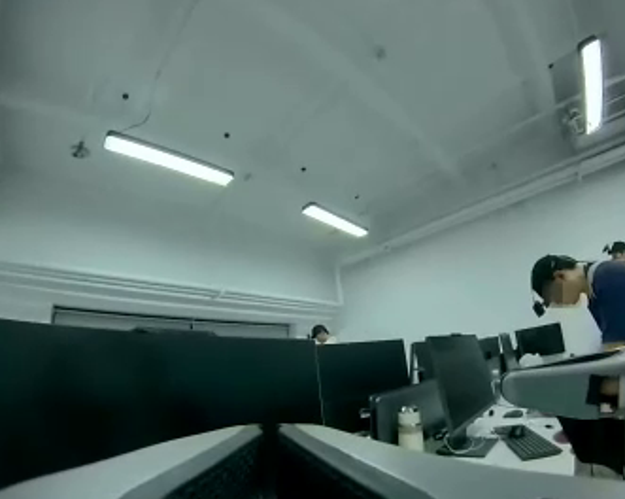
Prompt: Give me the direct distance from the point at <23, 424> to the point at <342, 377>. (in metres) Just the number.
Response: 1.05

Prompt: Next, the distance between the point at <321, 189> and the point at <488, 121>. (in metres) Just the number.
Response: 2.28

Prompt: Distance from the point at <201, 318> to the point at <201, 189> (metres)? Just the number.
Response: 1.79

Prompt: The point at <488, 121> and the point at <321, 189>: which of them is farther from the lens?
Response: point at <321, 189>

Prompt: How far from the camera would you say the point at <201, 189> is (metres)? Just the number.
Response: 3.53

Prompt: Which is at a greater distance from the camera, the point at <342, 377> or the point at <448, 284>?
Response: point at <448, 284>

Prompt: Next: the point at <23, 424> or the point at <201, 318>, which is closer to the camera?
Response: point at <23, 424>

